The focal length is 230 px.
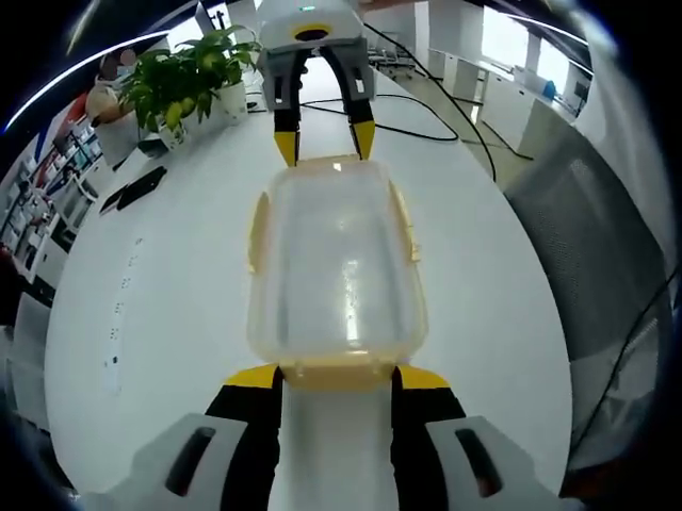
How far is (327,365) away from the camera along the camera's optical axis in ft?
0.345

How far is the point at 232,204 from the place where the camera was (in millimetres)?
288

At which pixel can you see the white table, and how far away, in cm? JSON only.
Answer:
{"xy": [160, 309], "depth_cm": 21.3}

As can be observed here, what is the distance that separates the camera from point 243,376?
88 millimetres

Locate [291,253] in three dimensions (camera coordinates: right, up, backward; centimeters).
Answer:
(-4.4, 1.0, -21.3)

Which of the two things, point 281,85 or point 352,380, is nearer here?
point 352,380

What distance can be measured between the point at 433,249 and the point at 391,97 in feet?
1.622

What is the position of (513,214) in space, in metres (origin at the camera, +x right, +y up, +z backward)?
(0.250, 0.071, -0.243)

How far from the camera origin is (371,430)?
145mm

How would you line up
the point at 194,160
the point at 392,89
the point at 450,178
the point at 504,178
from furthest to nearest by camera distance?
the point at 504,178 > the point at 392,89 > the point at 194,160 > the point at 450,178

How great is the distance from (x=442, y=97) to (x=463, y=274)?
11.923 ft

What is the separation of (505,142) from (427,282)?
271.7 centimetres

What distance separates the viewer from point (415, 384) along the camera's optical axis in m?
0.084

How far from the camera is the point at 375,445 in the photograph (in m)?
0.137

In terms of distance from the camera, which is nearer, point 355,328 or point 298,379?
point 298,379

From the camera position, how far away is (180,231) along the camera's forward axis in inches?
10.82

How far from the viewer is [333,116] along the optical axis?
1.341 feet

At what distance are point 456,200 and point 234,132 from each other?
0.490 m
